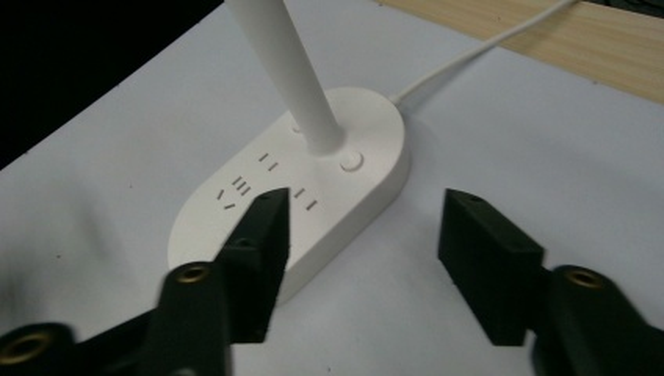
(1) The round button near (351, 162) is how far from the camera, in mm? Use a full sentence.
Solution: In this image, the depth of the round button near (351, 162) is roughly 210 mm.
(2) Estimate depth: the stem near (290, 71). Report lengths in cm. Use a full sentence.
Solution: Measured from the camera, the stem near (290, 71) is 16.5 cm away.
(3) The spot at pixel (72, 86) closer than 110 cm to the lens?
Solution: Yep
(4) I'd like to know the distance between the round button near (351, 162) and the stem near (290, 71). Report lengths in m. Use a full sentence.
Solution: The real-world distance between the round button near (351, 162) and the stem near (290, 71) is approximately 0.069 m.
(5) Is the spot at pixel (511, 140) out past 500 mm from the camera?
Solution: Nope
